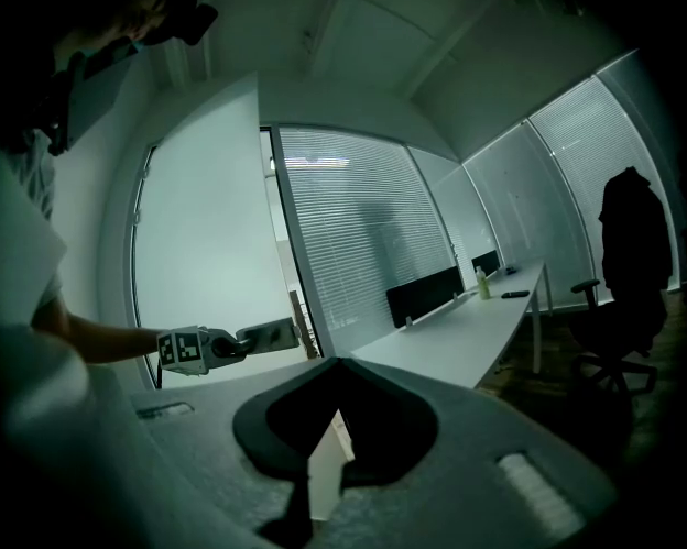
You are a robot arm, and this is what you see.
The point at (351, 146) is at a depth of 110.9 centimetres.
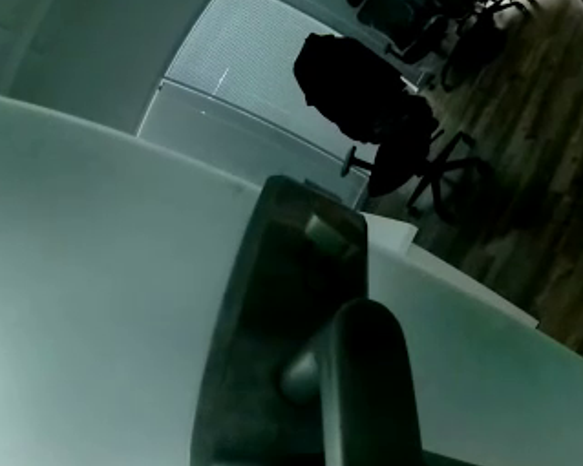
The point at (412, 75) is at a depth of 272.0 centimetres.
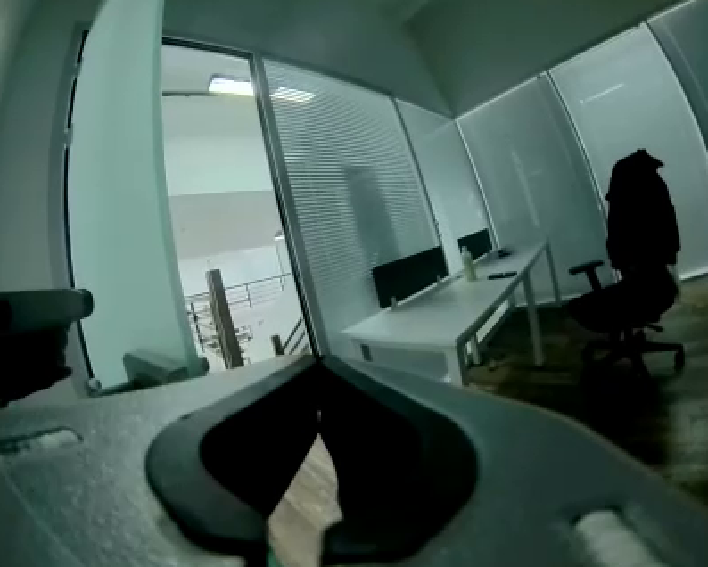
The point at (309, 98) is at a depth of 130.6 centimetres.
